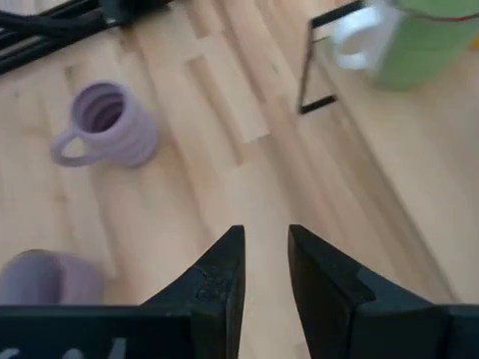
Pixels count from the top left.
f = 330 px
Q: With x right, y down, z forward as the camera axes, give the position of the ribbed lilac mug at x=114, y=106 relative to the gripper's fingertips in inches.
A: [-7.0, -4.7, 12.8]
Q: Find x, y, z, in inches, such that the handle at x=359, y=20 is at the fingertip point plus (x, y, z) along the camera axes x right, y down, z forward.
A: [3.1, -5.5, 5.2]
